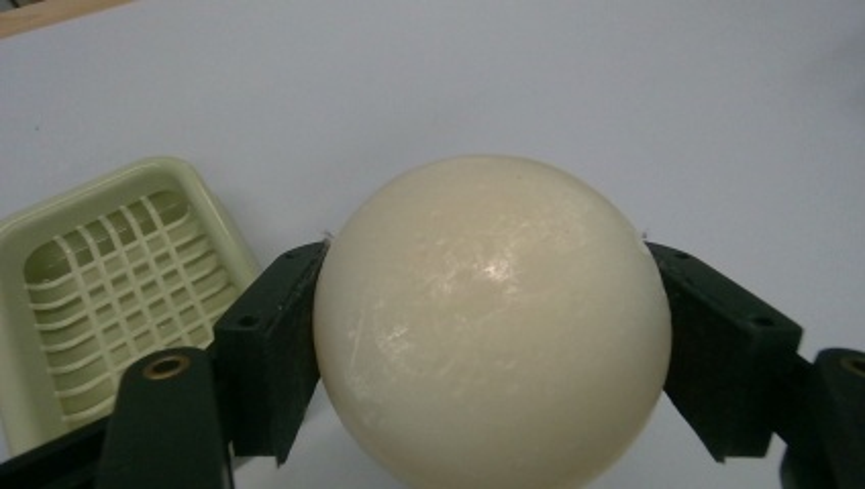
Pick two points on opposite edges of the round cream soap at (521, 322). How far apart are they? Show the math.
True size ≈ 6.2 cm
Edge pixels: (315, 322), (668, 322)
Apparent size = 668 − 315 = 353 px
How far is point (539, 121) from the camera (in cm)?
24.6
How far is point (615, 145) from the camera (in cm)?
23.9
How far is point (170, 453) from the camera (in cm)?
5.0
